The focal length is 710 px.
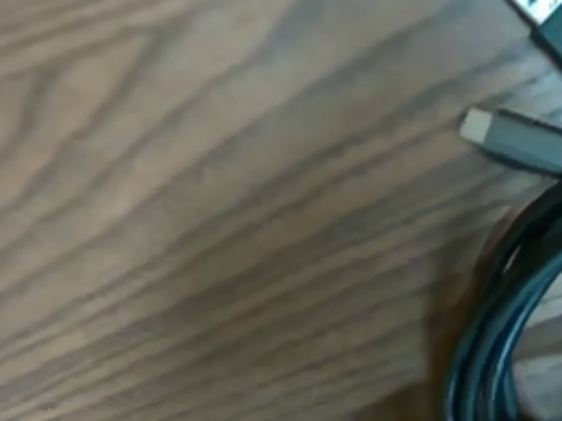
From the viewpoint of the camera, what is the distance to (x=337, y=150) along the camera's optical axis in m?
0.18

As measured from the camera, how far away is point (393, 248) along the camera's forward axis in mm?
179

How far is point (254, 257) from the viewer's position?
191mm

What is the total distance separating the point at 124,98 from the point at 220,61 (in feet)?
0.09

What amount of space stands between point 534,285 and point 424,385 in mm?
51

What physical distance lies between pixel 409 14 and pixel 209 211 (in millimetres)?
72

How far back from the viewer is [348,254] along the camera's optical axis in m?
0.18

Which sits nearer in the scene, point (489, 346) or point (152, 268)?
point (489, 346)

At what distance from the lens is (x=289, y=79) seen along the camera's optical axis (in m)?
0.18

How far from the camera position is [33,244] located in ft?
0.69

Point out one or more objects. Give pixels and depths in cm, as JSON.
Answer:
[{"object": "smaller plug", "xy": [517, 137], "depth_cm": 15.9}]

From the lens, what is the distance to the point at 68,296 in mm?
210

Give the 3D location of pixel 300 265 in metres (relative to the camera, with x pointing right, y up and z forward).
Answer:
(0.006, -0.015, 0.187)

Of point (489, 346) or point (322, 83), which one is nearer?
point (489, 346)

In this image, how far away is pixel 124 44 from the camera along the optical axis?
19.2 cm

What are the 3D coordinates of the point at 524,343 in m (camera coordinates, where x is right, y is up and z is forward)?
(0.062, -0.034, 0.172)

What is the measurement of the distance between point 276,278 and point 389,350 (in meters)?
0.04
